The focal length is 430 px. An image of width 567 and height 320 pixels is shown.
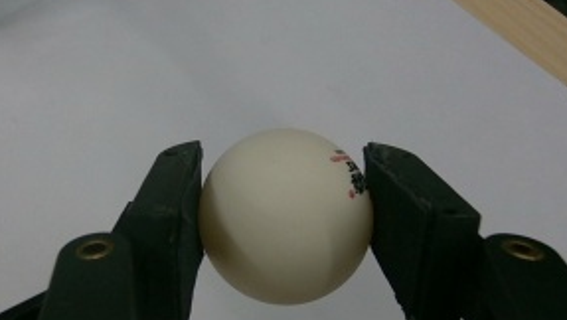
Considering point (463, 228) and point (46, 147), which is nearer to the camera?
point (463, 228)

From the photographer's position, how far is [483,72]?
0.300 metres

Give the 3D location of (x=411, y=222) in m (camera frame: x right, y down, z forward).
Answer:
(0.023, 0.011, 0.081)

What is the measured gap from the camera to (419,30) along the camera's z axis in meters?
0.308

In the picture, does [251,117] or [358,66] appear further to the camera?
[358,66]

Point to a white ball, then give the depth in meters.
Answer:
[285, 214], 0.086 meters

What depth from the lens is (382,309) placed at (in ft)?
0.724

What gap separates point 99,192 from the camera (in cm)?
22.0

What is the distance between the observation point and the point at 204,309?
0.206 metres

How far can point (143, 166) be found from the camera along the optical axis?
0.756 feet

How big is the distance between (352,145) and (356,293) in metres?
0.085

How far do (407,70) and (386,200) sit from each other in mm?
221

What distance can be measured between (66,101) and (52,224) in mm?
74

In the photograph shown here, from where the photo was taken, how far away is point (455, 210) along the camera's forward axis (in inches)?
3.02

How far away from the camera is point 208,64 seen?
0.876 feet

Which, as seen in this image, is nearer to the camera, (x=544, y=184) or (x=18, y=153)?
(x=18, y=153)

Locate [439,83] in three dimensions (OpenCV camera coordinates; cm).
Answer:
(10.2, -5.0, 29.0)
